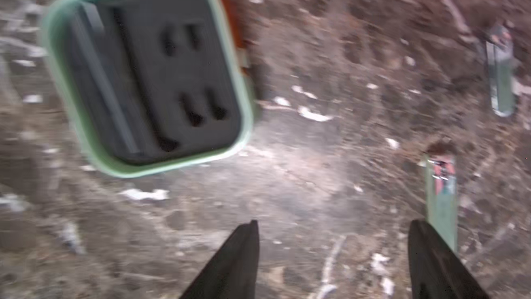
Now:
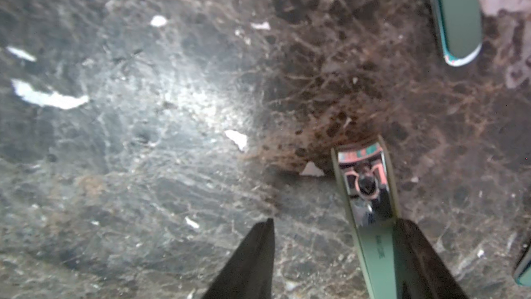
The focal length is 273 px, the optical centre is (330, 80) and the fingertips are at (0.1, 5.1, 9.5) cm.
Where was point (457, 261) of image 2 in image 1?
[497, 230]
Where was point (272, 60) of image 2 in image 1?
[417, 107]
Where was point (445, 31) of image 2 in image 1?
[497, 100]
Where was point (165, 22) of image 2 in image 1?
[374, 87]
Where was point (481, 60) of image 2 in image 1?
[512, 114]
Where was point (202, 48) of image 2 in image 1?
[387, 99]
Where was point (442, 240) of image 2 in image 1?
[489, 214]
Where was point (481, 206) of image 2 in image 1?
[512, 195]
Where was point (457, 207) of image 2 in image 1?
[499, 194]
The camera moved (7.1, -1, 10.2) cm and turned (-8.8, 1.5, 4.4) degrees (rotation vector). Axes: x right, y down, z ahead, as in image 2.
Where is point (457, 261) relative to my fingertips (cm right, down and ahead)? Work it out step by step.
Match in image 1: (497, 230)
Lens distortion: small
Corrected for the turn = (497, 230) rotated by (8.8, -1.5, -4.4) degrees = (486, 166)
Shift in y = 166 - 261 = -95 px
Pixels from centre = 166 - 80 = 86 px
Depth = (focal length * move down - pixels from centre * move ahead) / shift = (273 * (-1) - 86 * 10.2) / (-95) = (-273 - 877.2) / (-95) = -1150.2 / (-95) = 12.1 cm
Right of the camera: about 5.7 cm
Down from the camera: about 7.5 cm
Offset = (right, down, depth) - fingertips = (5.7, 7.5, 12.1) - (0.1, 5.1, 9.5) = (5.6, 2.4, 2.6) cm
Between the fingers? no
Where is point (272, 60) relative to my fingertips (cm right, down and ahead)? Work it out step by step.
Match in image 1: (417, 107)
Lens distortion: small
Corrected for the turn = (417, 107) rotated by (8.8, -1.5, -4.4) degrees = (409, 59)
Shift in x = 409 - 272 = 137 px
Pixels from centre = 409 - 330 = 79 px
Depth = (focal length * move right - pixels from centre * move ahead) / shift = (273 * 7.1 - 79 * 10.2) / 137 = (1938.3 - 805.8) / 137 = 1132.5 / 137 = 8.3 cm
Right of the camera = (x - centre x) * depth / focal length = (272 - 330) * 8.3 / 273 = -1.8 cm
Down from the camera = (y - centre y) * depth / focal length = (60 - 80) * 8.3 / 273 = -0.6 cm
Offset = (right, down, depth) - fingertips = (-1.8, -0.6, 8.3) - (0.1, 5.1, 9.5) = (-1.9, -5.7, -1.2) cm
Between the fingers? no
